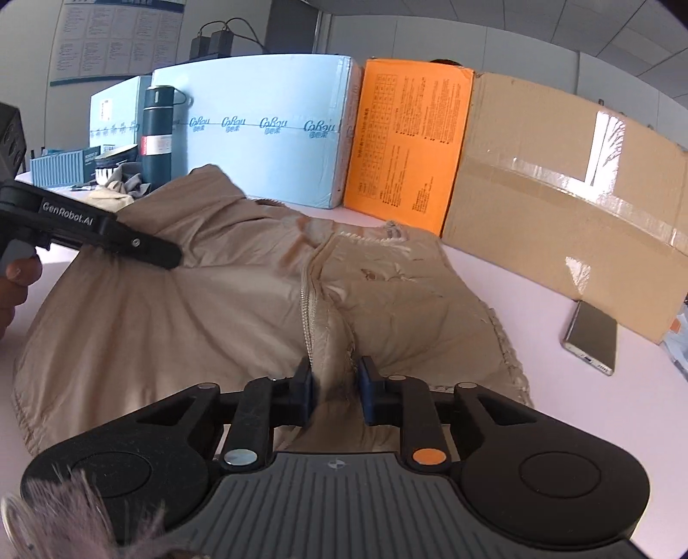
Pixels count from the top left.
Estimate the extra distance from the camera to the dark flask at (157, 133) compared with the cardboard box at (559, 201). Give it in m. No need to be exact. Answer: 0.16
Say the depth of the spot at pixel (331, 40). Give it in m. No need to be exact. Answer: 3.50
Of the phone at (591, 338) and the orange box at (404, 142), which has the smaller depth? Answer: phone
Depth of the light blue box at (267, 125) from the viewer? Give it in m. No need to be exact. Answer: 0.52
